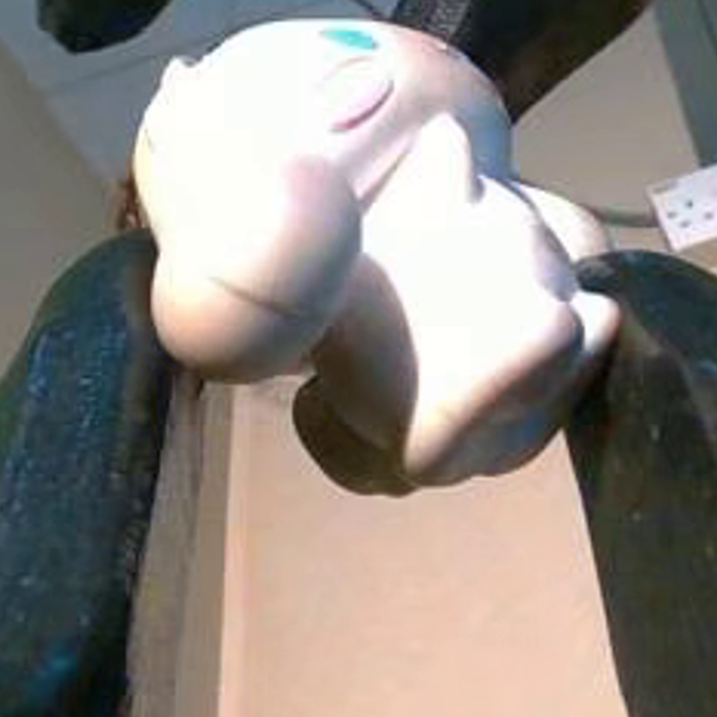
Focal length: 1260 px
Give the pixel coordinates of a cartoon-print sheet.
I don't see the cartoon-print sheet anywhere in the frame.
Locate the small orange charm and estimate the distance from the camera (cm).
I can't tell, because I don't see any small orange charm.
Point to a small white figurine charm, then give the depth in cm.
(355, 250), 8 centimetres
